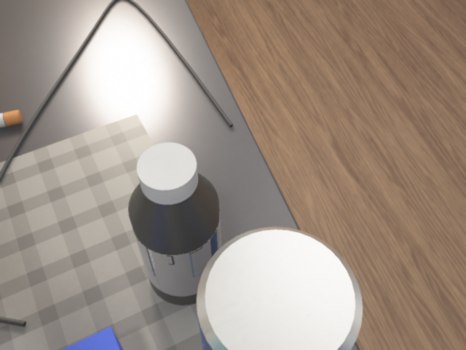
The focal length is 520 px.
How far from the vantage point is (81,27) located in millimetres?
513

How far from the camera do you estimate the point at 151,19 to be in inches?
20.20

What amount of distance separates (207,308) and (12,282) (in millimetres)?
188

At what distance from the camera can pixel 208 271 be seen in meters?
0.239

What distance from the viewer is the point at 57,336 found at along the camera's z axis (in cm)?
33.2

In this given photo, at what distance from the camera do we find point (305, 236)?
248mm

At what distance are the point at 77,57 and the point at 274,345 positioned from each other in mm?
359

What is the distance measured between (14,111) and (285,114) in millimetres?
946

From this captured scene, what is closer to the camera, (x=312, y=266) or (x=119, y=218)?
(x=312, y=266)

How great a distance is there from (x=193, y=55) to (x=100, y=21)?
10.4cm

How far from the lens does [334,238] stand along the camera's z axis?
1.109 m

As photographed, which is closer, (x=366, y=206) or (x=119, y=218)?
(x=119, y=218)

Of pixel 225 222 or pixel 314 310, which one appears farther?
pixel 225 222

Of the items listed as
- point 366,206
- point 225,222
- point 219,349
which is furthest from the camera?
point 366,206

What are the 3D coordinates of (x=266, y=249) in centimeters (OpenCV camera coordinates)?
(1.6, 3.5, 24.5)

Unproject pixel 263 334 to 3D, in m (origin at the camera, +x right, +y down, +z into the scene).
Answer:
(0.013, 0.067, 0.221)

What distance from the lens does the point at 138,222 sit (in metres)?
0.280

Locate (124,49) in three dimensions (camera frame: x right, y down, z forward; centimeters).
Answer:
(-10.2, -11.7, 49.3)

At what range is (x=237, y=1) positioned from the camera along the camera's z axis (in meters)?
1.594

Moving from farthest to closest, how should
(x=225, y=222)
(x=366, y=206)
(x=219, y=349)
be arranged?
(x=366, y=206)
(x=225, y=222)
(x=219, y=349)

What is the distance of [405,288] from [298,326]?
0.893 m

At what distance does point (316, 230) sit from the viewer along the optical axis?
112.1cm

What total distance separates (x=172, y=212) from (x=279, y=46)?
50.06 inches
